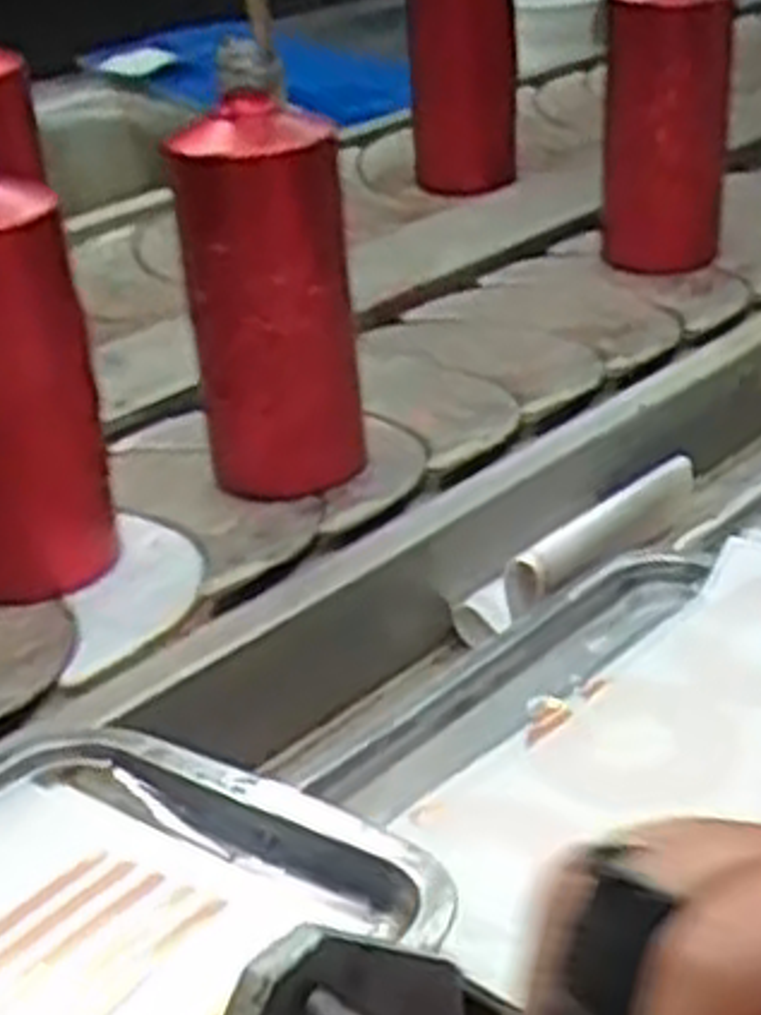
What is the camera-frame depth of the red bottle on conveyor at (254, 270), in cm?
74.7
